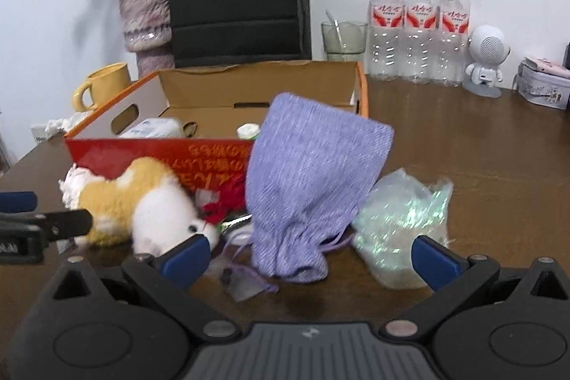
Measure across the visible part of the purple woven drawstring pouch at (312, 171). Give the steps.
Physical size ≈ 12.9 cm
Endpoints: (276, 276), (335, 108)
Size in pixels = sqrt((335 - 276)^2 + (276 - 108)^2) = 178 px
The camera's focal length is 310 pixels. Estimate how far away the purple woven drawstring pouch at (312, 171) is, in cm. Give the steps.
Depth = focal length * physical size / size in pixels = 310 * 12.9 / 178 = 22.5 cm
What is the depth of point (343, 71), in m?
0.423
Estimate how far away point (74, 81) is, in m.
0.754
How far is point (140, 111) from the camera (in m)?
0.413
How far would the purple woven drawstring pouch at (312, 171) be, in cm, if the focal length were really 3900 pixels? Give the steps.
Depth = focal length * physical size / size in pixels = 3900 * 12.9 / 178 = 282.6 cm
